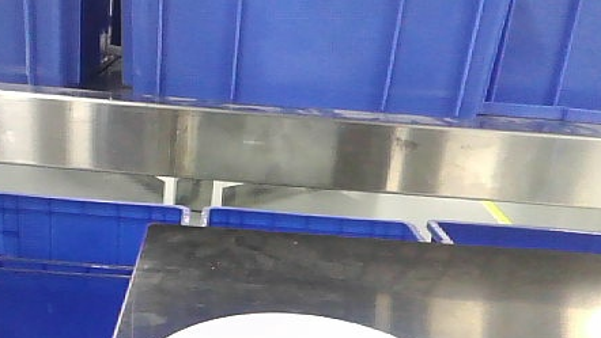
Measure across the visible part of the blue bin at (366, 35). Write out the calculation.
Physical span: about 31.7 cm
Endpoints: (124, 35), (499, 35)
Span in pixels = 499 - 124 = 375 px
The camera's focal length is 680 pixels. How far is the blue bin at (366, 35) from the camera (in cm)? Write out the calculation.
Depth = focal length * physical span / span in pixels = 680 * 31.7 / 375 = 57.5 cm
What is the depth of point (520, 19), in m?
0.65
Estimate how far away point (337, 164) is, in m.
0.55
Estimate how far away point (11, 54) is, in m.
0.57
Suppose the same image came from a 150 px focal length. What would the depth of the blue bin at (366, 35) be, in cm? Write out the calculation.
Depth = focal length * physical span / span in pixels = 150 * 31.7 / 375 = 12.7 cm
